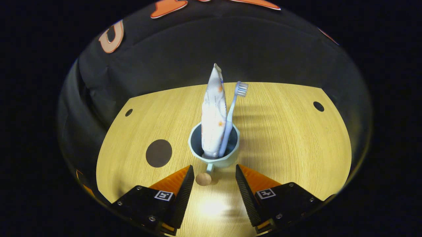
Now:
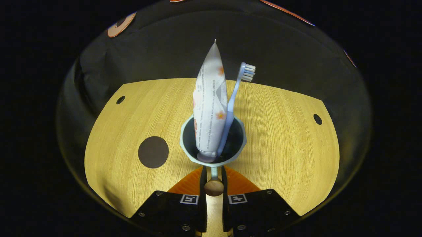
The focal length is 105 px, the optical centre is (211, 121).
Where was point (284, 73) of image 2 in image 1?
[272, 67]
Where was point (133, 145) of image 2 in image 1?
[141, 149]
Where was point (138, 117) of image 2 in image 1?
[145, 125]
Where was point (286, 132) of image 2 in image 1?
[285, 123]
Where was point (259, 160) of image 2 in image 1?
[258, 153]
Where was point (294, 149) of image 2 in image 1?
[296, 139]
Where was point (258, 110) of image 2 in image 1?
[253, 106]
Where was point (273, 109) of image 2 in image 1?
[268, 103]
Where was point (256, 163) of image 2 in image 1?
[256, 156]
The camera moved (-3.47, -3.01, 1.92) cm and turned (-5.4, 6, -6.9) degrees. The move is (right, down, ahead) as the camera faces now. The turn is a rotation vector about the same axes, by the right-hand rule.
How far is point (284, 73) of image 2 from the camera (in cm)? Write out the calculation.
Same point in image 1: (272, 67)
Lens distortion: too large to triangulate
Estimated depth ≈ 25.8 cm
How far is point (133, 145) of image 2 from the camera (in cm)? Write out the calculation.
Same point in image 1: (141, 149)
Lens distortion: too large to triangulate
Estimated depth ≈ 23.0 cm
